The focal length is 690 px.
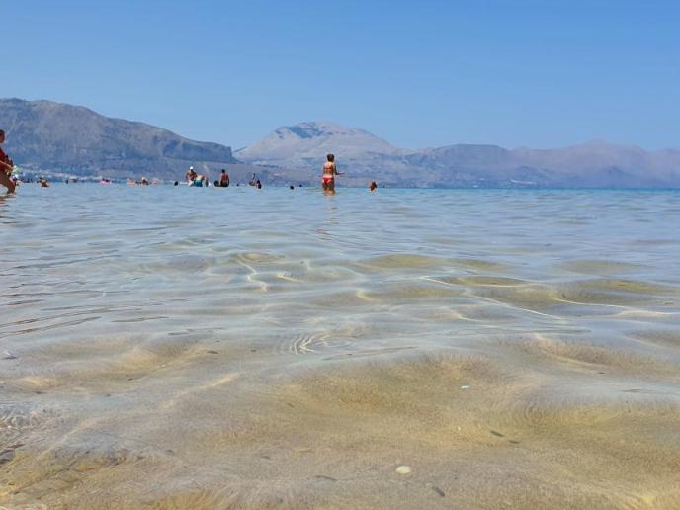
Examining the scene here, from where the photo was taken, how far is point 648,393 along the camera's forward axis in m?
2.74

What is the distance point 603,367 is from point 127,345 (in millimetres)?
2458

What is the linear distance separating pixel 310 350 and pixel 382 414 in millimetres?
1034

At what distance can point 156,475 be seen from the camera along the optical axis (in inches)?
82.0

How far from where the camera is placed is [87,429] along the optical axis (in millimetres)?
2472

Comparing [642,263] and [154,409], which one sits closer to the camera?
[154,409]

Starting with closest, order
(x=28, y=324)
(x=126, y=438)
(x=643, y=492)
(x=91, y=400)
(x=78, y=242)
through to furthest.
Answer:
(x=643, y=492) → (x=126, y=438) → (x=91, y=400) → (x=28, y=324) → (x=78, y=242)

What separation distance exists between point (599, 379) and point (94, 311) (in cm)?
338

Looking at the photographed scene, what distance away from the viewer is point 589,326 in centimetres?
415

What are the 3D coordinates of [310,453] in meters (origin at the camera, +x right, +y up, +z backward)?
(-0.10, -0.66, -2.24)

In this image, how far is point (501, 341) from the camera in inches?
147

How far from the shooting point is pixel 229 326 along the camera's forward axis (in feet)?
13.9

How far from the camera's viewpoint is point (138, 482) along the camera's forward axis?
80.4 inches

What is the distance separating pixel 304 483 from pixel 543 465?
2.47 ft

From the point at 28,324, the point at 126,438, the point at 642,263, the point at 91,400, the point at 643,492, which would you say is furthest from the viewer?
the point at 642,263

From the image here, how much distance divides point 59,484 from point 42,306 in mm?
3308

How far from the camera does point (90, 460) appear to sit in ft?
7.24

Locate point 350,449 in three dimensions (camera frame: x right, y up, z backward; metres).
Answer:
(0.03, -0.65, -2.28)

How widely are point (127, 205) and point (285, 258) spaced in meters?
17.7

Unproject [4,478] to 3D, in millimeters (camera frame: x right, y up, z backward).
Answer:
(-1023, -685, -2093)

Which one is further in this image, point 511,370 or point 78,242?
point 78,242

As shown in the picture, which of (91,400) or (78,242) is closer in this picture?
(91,400)

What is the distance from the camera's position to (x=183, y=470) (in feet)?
6.91
